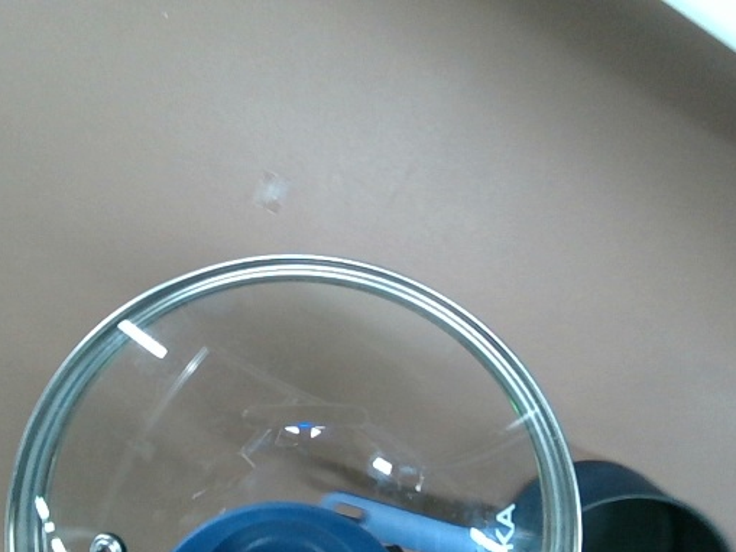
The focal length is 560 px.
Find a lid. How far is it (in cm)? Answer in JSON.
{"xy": [323, 382], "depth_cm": 46.7}
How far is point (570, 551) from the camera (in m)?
0.17
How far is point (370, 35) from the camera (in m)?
0.44
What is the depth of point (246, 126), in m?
0.46
